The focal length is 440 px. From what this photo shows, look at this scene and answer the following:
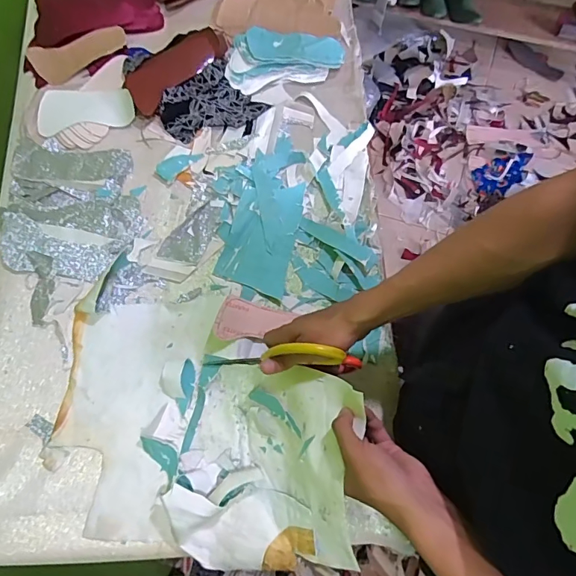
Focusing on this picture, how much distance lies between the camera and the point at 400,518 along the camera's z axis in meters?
0.39

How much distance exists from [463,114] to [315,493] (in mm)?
1581

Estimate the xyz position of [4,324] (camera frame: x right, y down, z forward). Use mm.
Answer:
(-413, 54, 646)

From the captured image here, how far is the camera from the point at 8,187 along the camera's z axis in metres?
0.70

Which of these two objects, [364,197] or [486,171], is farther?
[486,171]

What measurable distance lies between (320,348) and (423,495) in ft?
0.55

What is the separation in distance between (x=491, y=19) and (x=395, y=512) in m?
1.69

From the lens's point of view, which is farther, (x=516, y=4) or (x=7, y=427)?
(x=516, y=4)

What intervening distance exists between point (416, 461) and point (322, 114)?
57.2cm

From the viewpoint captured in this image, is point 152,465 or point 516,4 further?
point 516,4

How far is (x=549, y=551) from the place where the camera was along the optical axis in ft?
0.91

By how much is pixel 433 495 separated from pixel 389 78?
5.301ft

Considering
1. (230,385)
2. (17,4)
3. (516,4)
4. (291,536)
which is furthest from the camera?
(516,4)

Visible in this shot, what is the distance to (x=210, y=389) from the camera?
23.81 inches

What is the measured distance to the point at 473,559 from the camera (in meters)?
0.36

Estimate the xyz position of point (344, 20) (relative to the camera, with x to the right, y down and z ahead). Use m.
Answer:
(0.102, -0.486, 0.803)

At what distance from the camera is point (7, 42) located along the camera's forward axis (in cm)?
123.6

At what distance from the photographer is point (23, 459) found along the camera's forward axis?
1.937 feet

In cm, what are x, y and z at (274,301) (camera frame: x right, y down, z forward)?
(-2.0, 2.1, 66.6)

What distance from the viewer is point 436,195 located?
1.56m

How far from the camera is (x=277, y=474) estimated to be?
542mm

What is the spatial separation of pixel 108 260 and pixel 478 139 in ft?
4.76

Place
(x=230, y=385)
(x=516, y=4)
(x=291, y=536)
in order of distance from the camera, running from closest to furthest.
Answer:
1. (x=291, y=536)
2. (x=230, y=385)
3. (x=516, y=4)
